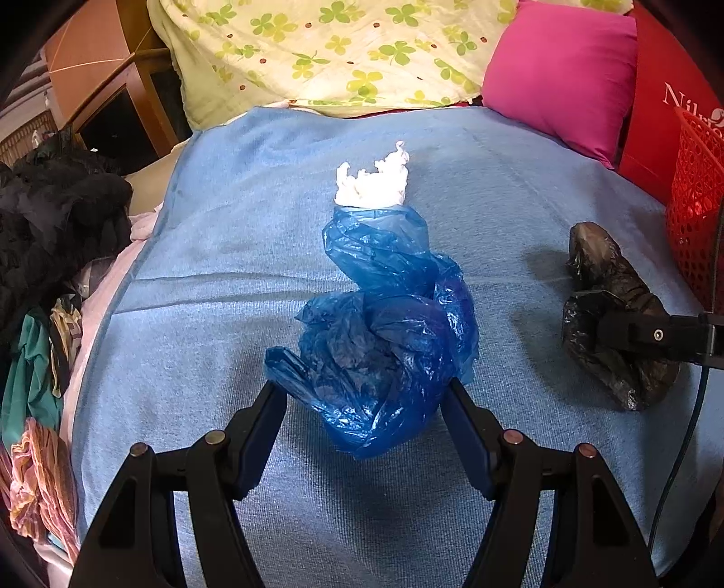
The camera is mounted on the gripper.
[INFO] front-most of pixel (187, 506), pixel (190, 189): pixel (187, 506)
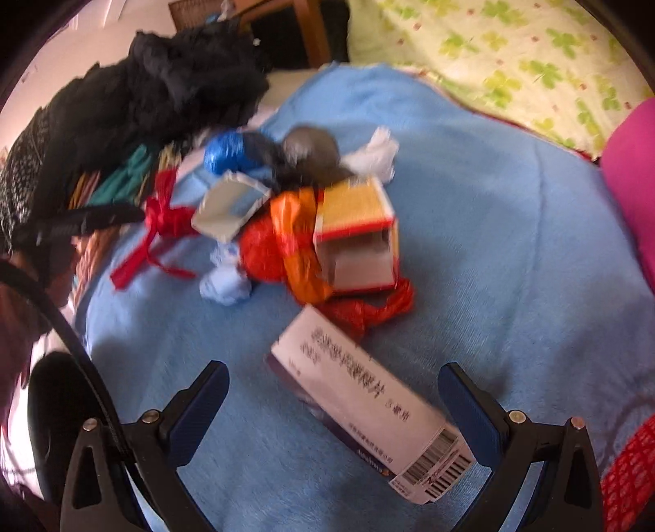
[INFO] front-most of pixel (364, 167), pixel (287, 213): pixel (287, 213)
